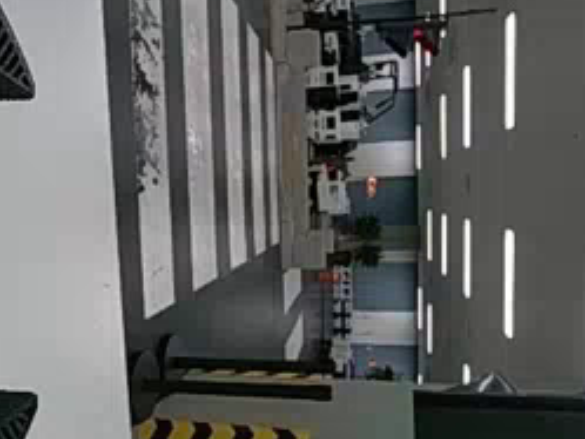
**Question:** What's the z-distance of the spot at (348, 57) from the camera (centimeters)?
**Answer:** 979.8

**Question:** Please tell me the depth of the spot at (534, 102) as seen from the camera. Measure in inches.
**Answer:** 212.1

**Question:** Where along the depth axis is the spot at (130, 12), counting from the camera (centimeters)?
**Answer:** 235.3

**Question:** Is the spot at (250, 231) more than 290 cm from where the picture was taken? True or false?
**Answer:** True.

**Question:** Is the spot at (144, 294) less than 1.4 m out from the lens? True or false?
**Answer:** False.

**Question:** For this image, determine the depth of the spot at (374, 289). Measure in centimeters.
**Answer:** 1241.3

